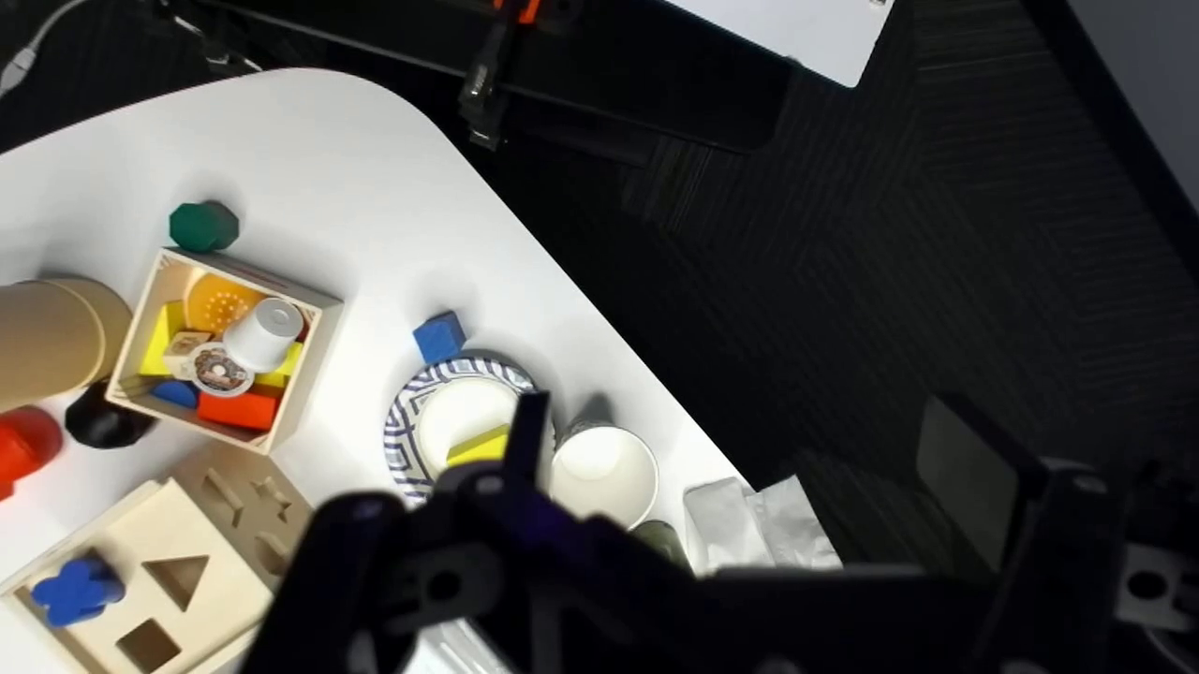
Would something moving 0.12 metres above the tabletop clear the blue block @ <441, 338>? Yes
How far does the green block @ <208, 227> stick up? 0.045 metres
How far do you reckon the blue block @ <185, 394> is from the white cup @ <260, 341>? 0.109 metres
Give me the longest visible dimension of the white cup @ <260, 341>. 0.061 metres
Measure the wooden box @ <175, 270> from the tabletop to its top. 0.064 metres
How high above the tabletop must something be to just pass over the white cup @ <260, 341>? 0.086 metres
